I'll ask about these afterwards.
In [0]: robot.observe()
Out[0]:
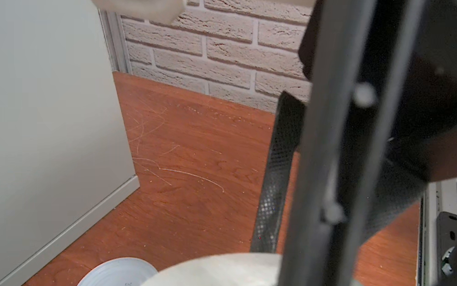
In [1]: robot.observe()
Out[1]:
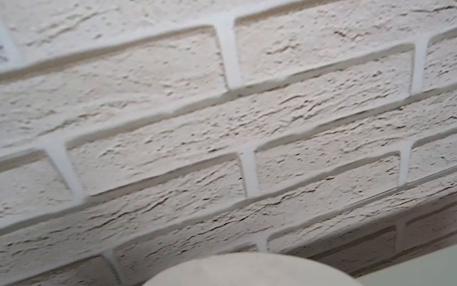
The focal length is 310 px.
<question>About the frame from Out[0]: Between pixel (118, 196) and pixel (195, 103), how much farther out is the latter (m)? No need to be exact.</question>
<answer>The range offset of pixel (195, 103) beyond pixel (118, 196) is 0.25 m.</answer>
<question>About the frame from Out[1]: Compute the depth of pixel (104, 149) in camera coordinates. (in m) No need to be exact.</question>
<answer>The camera is separated from pixel (104, 149) by 0.24 m.</answer>
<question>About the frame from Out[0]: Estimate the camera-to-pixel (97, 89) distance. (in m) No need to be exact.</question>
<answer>Relative to the camera, pixel (97, 89) sits at a depth of 0.37 m.</answer>
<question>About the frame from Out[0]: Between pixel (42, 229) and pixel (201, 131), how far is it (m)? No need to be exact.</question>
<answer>The distance separating pixel (201, 131) and pixel (42, 229) is roughly 0.32 m.</answer>
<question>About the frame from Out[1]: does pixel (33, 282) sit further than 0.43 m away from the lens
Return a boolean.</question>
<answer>false</answer>
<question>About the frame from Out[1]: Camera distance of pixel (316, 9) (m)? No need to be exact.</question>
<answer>Pixel (316, 9) is at a depth of 0.25 m.</answer>
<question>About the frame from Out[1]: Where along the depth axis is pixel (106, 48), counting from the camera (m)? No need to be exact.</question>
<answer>Relative to the camera, pixel (106, 48) sits at a depth of 0.22 m.</answer>
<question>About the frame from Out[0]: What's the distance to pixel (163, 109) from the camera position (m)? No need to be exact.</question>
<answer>The depth of pixel (163, 109) is 0.66 m.</answer>
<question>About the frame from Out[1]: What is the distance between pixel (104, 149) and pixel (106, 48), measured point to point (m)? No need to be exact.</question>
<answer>Straight-line distance, pixel (104, 149) to pixel (106, 48): 0.07 m.</answer>
